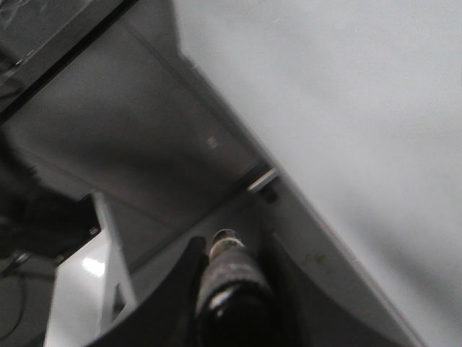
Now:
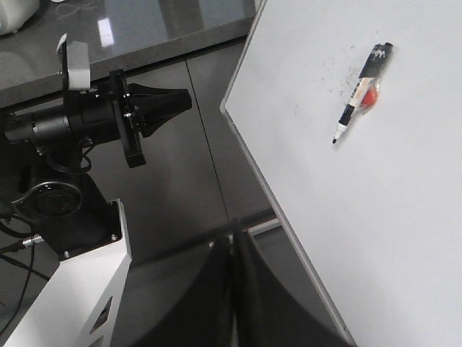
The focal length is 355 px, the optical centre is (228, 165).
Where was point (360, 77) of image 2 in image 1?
out of view
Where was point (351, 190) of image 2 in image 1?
[307, 98]
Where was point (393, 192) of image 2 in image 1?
[344, 86]
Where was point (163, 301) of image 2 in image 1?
hidden
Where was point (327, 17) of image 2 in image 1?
out of view
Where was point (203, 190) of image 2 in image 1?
[217, 138]
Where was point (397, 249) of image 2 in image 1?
[368, 157]
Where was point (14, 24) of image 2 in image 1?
out of view
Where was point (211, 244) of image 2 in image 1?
[252, 187]
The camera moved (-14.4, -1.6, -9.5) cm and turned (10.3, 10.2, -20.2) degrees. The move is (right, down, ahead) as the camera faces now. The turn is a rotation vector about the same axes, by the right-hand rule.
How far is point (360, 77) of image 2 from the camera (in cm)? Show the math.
Same point in image 1: out of view, so can't triangulate
Estimated depth ~ 46.4 cm
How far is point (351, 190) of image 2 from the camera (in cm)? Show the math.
Same point in image 1: (307, 98)
Lens distortion: small
With the camera's turn undone = (307, 98) rotated by (-10.3, -10.2, 20.2) degrees = (250, 182)
Parallax in x = 250 - 351 = -101 px
Pixels from centre = 250 - 228 = 22 px
Depth = (focal length * move right - pixels from centre * move ahead) / parallax = (355 * (-14.4) - 22 * (-9.5)) / (-101) = (-5112 - (-209)) / (-101) = -4903 / (-101) = 48.5 cm
